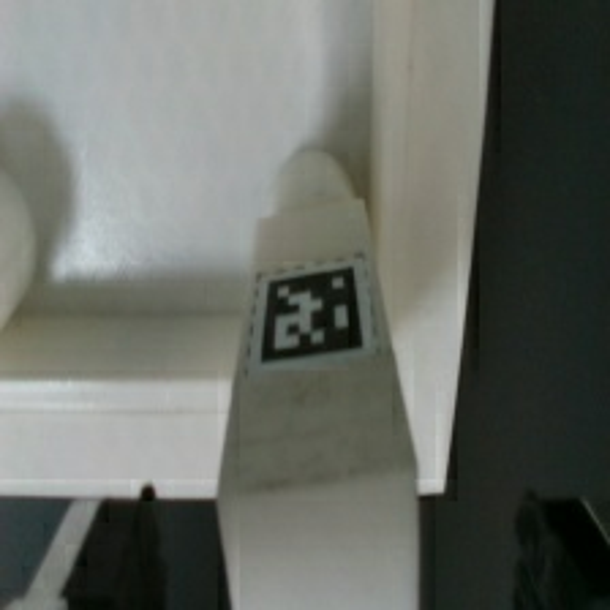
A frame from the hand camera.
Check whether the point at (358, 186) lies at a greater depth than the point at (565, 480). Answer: nope
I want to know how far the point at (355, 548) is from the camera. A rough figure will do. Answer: approx. 0.07 metres
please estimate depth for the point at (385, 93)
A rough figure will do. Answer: approx. 0.11 metres
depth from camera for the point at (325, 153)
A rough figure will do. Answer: approx. 0.14 metres
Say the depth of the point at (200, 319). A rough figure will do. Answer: approx. 0.15 metres
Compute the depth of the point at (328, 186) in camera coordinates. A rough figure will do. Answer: approx. 0.13 metres
